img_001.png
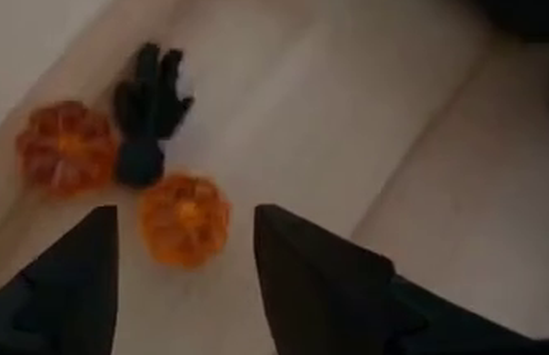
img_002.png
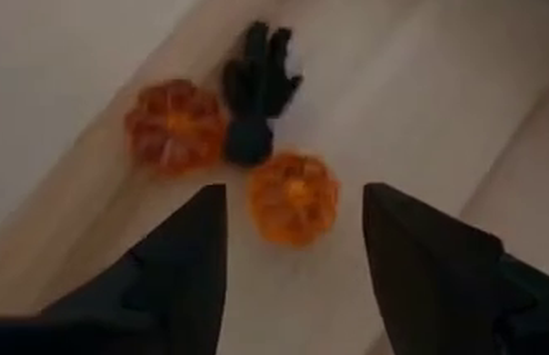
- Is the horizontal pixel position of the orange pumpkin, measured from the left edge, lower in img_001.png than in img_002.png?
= yes
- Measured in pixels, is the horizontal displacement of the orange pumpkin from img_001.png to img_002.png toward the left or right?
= right
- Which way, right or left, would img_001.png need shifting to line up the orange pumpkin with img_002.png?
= right
